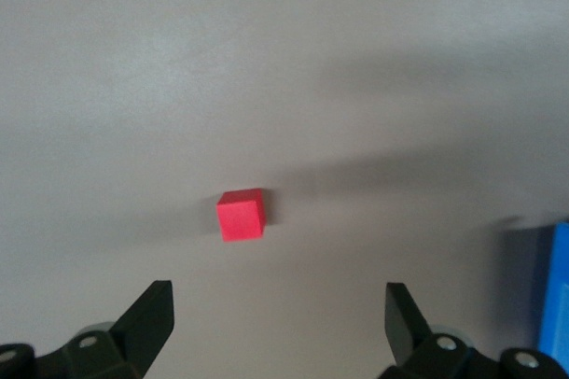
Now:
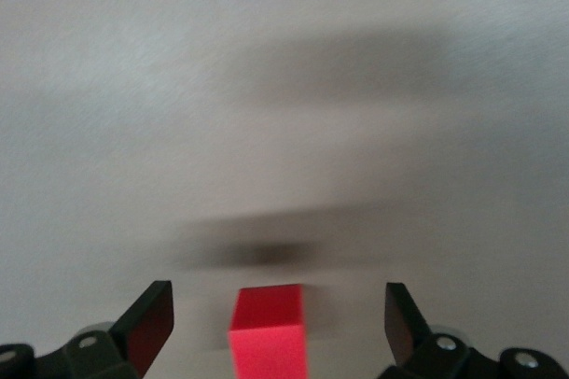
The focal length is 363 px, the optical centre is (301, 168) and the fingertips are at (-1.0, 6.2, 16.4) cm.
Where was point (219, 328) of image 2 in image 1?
[210, 216]
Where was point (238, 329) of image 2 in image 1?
[222, 204]
